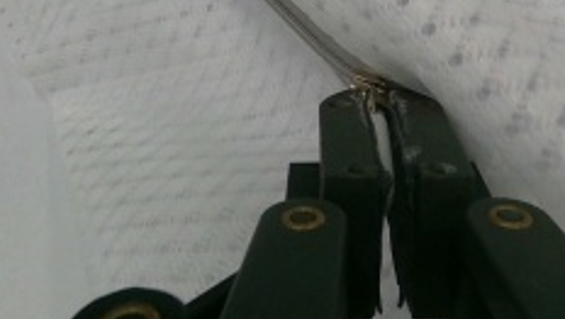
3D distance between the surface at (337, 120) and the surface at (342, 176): 16 millimetres
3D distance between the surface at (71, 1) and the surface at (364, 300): 130 millimetres
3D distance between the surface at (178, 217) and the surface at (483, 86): 67 millimetres
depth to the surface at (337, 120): 88 millimetres
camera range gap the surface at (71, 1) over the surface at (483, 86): 72 millimetres
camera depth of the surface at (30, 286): 143 millimetres
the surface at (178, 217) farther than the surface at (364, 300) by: 37 millimetres
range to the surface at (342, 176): 74 millimetres
